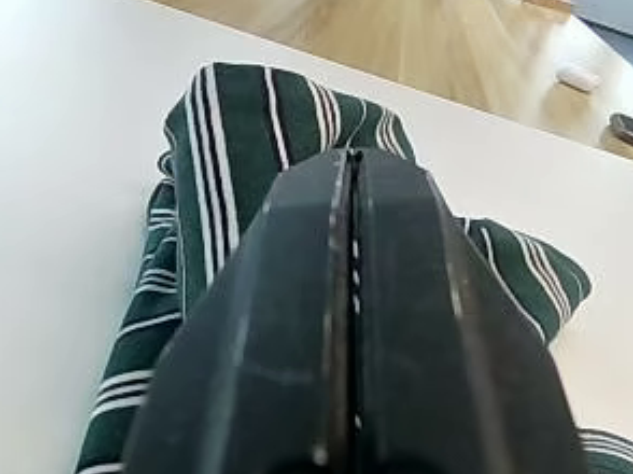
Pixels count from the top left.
Determine whether point x=575, y=341 is located at a distance greater than 10 cm from the camera.
A) No
B) Yes
B
Find the depth of point x=401, y=91.
A) 28 cm
B) 16 cm
C) 48 cm
C
Give the depth of point x=461, y=251 relative to the camera.
A) 32 cm
B) 15 cm
C) 69 cm
D) 7 cm
D
Along the viewing direction, how far away is point x=489, y=307?
A) 7 cm
B) 4 cm
A
How far would I have to move to get from point x=489, y=307 to point x=401, y=91 in a straight line?
A) 85 cm
B) 44 cm
B
